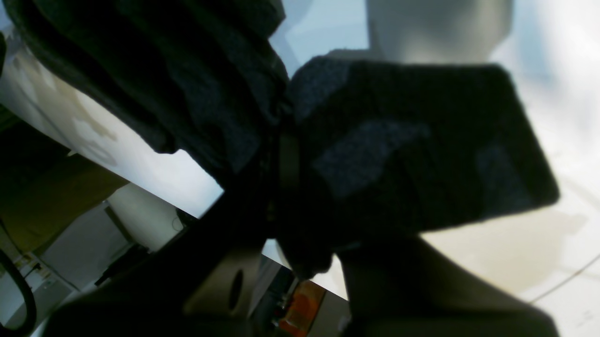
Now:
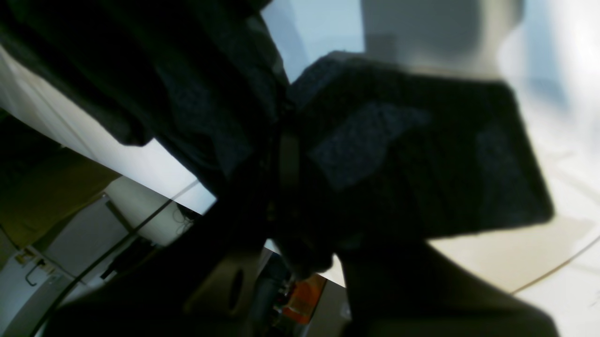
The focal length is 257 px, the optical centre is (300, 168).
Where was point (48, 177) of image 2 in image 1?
[55, 182]
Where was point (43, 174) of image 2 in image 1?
[50, 179]
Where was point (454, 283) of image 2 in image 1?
on the gripper
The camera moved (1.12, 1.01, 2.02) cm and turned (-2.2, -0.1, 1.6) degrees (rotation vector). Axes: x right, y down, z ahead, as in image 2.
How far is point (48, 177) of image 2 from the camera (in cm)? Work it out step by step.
Match in image 1: (55, 182)
Lens distortion: small
Without the rotation = (55, 182) rotated by (2.2, 0.1, -1.6) degrees = (57, 179)
Parallax in x = 57 - 48 = 9 px, too small to triangulate
Depth ≈ 86.8 cm
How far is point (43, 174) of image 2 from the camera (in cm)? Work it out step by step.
Match in image 1: (50, 179)
Lens distortion: small
Without the rotation = (50, 179) rotated by (2.2, 0.1, -1.6) degrees = (51, 176)
Parallax in x = 51 - 43 = 8 px, too small to triangulate
Depth ≈ 86.3 cm
